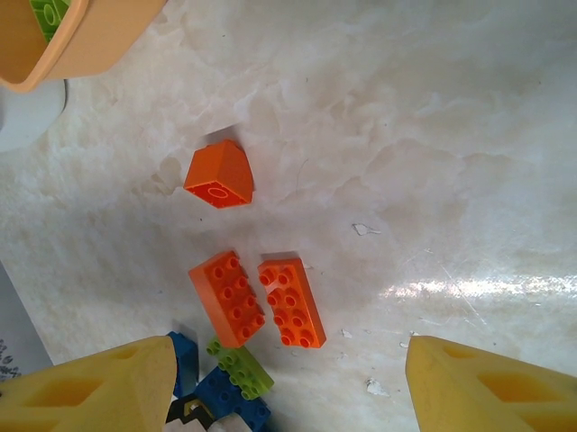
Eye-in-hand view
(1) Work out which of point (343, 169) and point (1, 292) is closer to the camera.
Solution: Point (343, 169)
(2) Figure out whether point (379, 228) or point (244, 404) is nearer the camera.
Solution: Point (379, 228)
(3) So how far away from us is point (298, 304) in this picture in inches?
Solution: 9.3 in
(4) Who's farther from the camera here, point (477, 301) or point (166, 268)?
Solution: Point (166, 268)
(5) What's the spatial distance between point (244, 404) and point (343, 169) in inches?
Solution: 9.1 in
